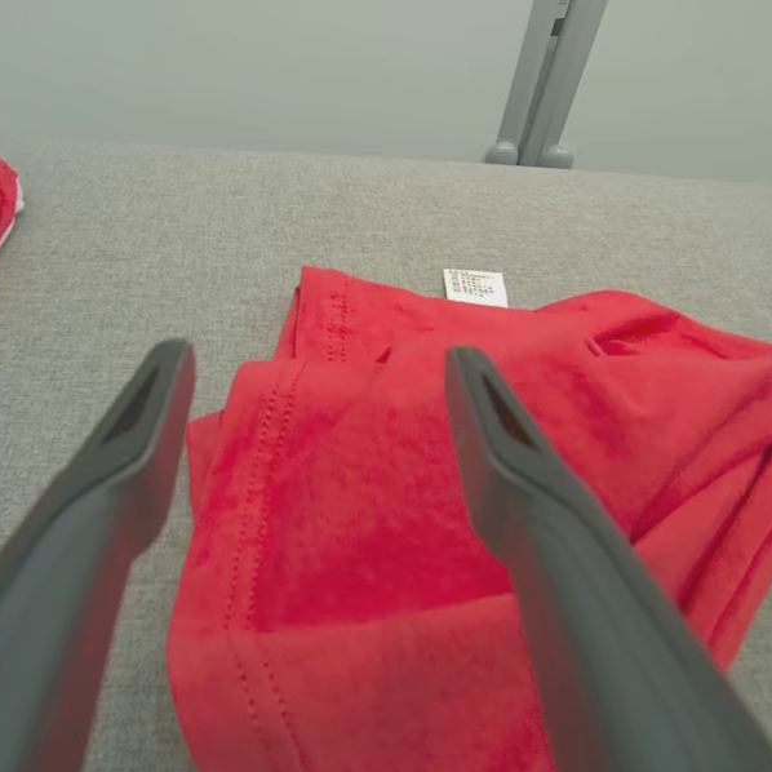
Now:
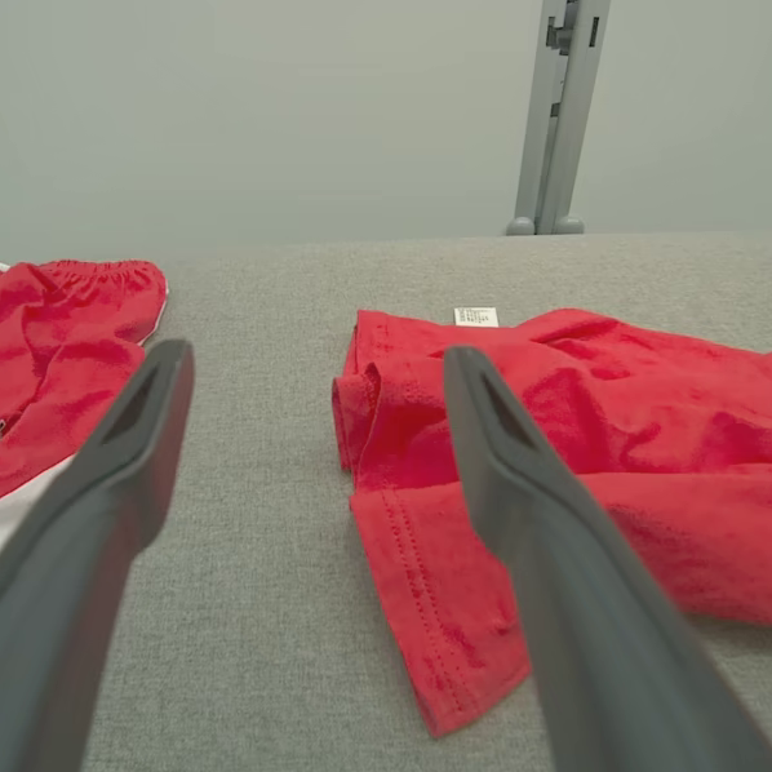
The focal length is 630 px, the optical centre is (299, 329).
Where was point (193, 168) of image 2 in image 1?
[112, 38]
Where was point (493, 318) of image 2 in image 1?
[500, 290]
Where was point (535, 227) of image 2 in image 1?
[518, 156]
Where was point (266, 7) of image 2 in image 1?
out of view
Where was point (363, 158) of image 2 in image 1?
[327, 47]
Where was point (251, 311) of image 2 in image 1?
[144, 248]
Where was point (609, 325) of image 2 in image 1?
[669, 321]
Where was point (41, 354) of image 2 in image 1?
out of view
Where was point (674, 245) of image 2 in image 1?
[719, 200]
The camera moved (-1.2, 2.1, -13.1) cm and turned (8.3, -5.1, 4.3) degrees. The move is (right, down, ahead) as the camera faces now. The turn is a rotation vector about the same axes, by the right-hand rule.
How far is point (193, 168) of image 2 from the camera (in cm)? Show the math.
Same point in image 1: (112, 38)
Lens distortion: small
Corrected for the turn = (112, 38) rotated by (-8.3, 5.1, -4.3) degrees = (163, 159)
Disparity in x = 163 - 193 = -30 px
Pixels from centre = 163 - 299 = -136 px
Depth = (focal length * move right - pixels from centre * move ahead) / disparity = (630 * (-1.2) - (-136) * (-13.1)) / (-30) = (-756 - 1781.6) / (-30) = -2537.6 / (-30) = 84.6 cm
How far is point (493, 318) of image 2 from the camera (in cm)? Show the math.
Same point in image 1: (500, 290)
Lens distortion: small
Corrected for the turn = (500, 290) rotated by (-8.3, 5.1, -4.3) degrees = (564, 364)
Disparity in x = 564 - 493 = 71 px
Pixels from centre = 564 - 299 = 265 px
Depth = (focal length * move right - pixels from centre * move ahead) / disparity = (630 * (-1.2) - 265 * (-13.1)) / 71 = (-756 - (-3471.5)) / 71 = 2715.5 / 71 = 38.2 cm
